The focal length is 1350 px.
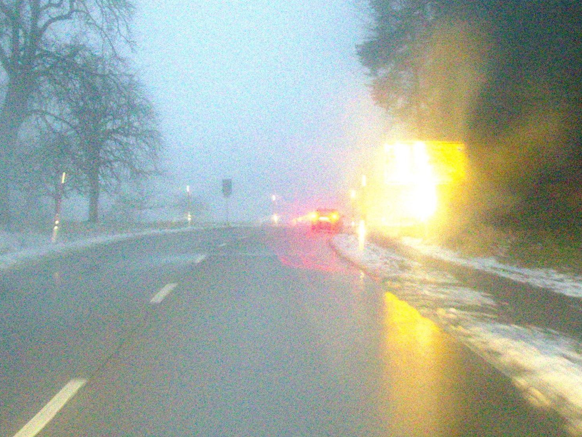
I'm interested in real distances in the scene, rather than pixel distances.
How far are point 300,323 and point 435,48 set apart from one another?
39134mm

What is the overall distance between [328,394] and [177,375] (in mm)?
1542

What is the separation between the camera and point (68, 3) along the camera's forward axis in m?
56.6

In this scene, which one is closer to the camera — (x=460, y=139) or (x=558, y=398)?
(x=558, y=398)

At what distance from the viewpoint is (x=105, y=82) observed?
53.3 metres

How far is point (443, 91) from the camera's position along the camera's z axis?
178 ft

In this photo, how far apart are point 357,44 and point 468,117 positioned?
5.34 meters

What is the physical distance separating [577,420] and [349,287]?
150ft

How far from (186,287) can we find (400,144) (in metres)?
33.1

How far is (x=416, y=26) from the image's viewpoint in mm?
54175

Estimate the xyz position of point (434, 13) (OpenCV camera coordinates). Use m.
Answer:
(5.74, -8.16, 54.06)

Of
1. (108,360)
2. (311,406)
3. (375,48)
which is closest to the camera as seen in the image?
(311,406)

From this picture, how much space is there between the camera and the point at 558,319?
60.3ft

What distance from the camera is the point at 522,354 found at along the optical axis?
12.5 meters

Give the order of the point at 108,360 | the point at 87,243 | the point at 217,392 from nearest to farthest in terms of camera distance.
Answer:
the point at 217,392
the point at 108,360
the point at 87,243

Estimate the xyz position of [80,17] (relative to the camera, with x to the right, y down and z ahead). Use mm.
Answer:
(-8793, -8316, 56598)

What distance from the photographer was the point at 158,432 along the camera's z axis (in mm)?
8667

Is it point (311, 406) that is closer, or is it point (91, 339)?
point (311, 406)

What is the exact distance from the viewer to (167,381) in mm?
11095

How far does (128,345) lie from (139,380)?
2419 millimetres

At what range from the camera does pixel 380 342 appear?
54726 millimetres

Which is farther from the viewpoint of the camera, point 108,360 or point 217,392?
point 108,360

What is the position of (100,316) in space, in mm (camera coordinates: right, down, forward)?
(-2416, 1228, 17175)
